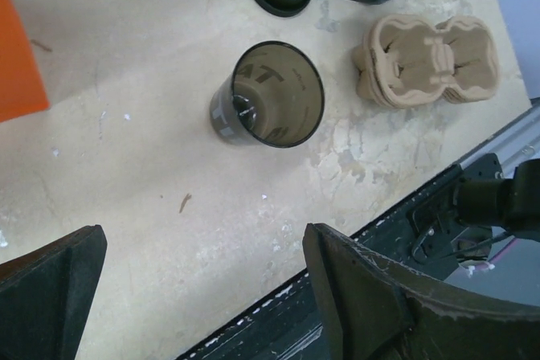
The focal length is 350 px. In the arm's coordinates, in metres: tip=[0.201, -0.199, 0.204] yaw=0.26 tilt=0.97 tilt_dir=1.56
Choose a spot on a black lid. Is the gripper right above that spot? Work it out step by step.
Black lid: pixel (283, 1)
Where the gripper would land: (140, 215)
Offset right in the image ≈ 0.147 m
Offset up in the image ≈ 0.235 m
Image right, in the arm's axes = (cos(yaw), sin(yaw)) = (cos(0.26), sin(0.26)) = (0.966, 0.257)
Image up, in the arm's axes = (-sin(yaw), cos(yaw)) = (-0.257, 0.966)
Move = offset right · image right + offset up · image up = 0.147 · (0.966, 0.257) + 0.235 · (-0.257, 0.966) = (0.082, 0.265) m
Goal = tip + move = (0.201, -0.199) + (0.082, 0.265) = (0.283, 0.066) m
Length of the move = √(0.082² + 0.265²) = 0.277 m
Lined up (within 0.02 m)? 0.277 ≥ 0.02, so no
